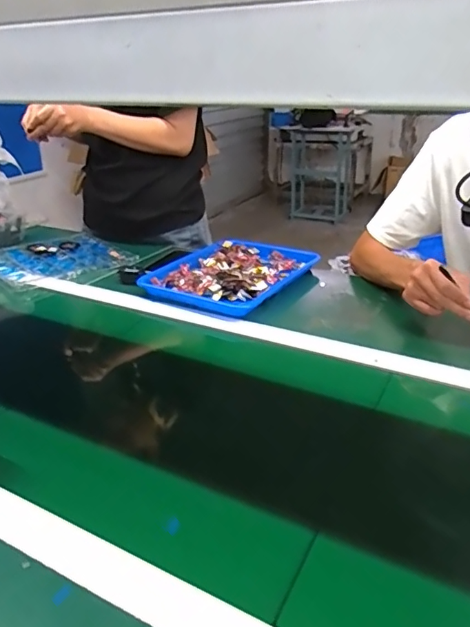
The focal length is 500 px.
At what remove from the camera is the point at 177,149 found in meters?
1.093

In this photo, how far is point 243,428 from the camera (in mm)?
1367

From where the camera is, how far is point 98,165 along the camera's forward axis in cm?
115.6

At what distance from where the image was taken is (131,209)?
1.164 metres

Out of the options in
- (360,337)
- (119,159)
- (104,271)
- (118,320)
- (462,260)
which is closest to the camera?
(360,337)

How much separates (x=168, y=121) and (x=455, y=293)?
26.50 inches

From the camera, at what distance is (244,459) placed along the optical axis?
1.382 m

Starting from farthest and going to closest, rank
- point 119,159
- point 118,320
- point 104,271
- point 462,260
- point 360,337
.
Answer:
point 118,320 → point 119,159 → point 104,271 → point 462,260 → point 360,337

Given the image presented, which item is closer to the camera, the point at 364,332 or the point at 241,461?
the point at 364,332

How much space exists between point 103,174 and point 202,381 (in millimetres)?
605

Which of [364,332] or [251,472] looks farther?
[251,472]

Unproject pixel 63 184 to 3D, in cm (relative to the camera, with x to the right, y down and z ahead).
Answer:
(-86.1, -65.0, 250.6)

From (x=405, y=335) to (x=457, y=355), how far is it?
0.274 ft

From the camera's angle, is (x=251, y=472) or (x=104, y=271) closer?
(x=104, y=271)

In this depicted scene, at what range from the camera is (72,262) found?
105.5cm

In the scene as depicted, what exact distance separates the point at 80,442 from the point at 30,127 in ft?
2.234

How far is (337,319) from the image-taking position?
0.821 m

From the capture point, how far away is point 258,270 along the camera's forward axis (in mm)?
978

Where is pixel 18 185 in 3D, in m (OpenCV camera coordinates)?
(-1.030, -0.610, 2.376)

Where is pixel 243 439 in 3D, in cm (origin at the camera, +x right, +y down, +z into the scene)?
(2.4, 34.6, 137.1)

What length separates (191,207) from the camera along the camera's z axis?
44.73 inches

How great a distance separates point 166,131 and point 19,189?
1.628 metres
